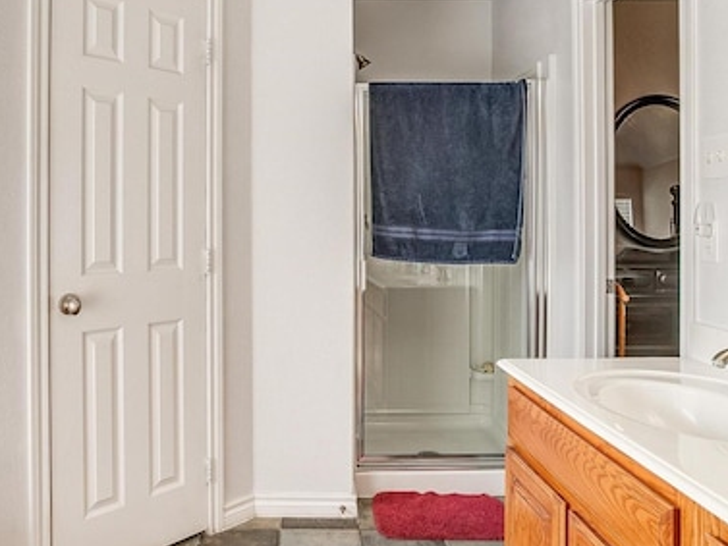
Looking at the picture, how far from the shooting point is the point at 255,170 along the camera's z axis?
2311mm

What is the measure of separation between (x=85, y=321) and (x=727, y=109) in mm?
1905

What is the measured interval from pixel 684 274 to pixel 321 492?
5.04ft

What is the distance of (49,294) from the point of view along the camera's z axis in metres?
1.76

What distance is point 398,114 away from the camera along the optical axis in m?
2.45

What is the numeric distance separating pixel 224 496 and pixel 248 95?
1564 millimetres

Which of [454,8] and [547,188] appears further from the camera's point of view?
[454,8]

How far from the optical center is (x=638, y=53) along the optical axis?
300 centimetres

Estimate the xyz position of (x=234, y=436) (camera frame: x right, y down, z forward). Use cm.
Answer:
(-52, 64, 235)

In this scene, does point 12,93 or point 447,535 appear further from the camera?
point 447,535

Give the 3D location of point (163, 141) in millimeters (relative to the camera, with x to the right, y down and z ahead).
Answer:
(-715, -467, 2029)

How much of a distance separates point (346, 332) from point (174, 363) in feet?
2.25

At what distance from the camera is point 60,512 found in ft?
6.05

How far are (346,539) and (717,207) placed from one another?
1.65 meters

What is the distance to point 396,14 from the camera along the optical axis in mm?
3289

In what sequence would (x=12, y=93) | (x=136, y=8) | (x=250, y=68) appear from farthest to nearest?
(x=250, y=68), (x=136, y=8), (x=12, y=93)

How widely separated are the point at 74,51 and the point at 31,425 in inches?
46.1

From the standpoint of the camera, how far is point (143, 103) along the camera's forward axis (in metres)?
1.96

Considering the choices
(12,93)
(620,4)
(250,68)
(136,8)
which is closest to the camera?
(12,93)

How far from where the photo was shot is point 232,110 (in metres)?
2.23

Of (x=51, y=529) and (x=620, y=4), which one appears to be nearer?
(x=51, y=529)

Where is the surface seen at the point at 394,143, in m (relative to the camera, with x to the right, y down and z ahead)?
(0.12, -0.54, 2.46)

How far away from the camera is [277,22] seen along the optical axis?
2294 mm
